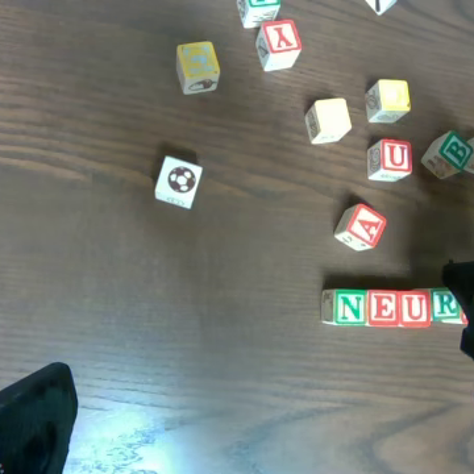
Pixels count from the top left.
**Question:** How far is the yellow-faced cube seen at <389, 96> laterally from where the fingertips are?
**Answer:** Best guess: 10.7 cm to the right.

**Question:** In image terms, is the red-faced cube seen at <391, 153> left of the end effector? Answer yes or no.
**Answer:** no

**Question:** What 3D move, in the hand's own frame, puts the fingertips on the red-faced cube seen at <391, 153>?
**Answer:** Move the gripper 10.8 cm to the right, 3.0 cm down and 31.3 cm forward.

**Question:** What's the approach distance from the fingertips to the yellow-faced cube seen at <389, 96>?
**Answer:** 34.3 cm from the fingertips.

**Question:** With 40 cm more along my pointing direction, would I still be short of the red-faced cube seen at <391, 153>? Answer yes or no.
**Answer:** no

